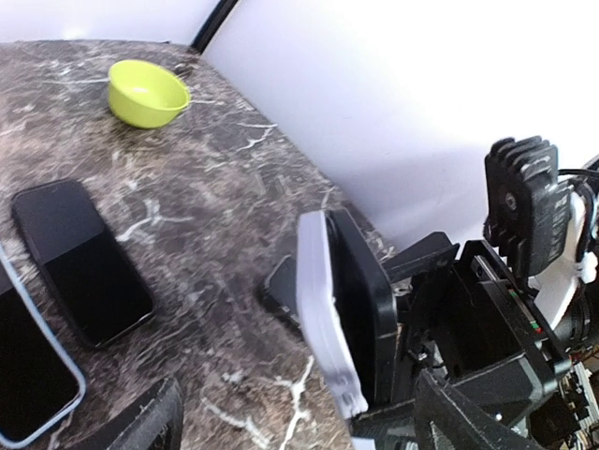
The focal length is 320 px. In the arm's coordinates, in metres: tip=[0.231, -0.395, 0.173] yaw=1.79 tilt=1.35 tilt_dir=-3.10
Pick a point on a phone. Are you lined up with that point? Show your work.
Phone: pixel (105, 297)
Going straight down, the gripper lands at: (157, 444)
Offset right in the image ~ -0.069 m
Offset up in the image ~ 0.092 m
Image right, in the arm's axes = (cos(yaw), sin(yaw)) = (cos(1.79), sin(1.79)) = (-0.217, 0.976)
Image up, in the arm's axes = (-sin(yaw), cos(yaw)) = (-0.976, -0.217)
Move = offset right * image right + offset up * image up = -0.069 * (-0.217, 0.976) + 0.092 * (-0.976, -0.217) = (-0.075, -0.087) m
New position = tip + move = (0.231, -0.395) + (-0.075, -0.087) = (0.156, -0.482) m
Distance to move = sqrt((-0.075)**2 + (-0.087)**2) = 0.115 m
Lined up (within 0.02 m)? 0.115 >= 0.02, so no
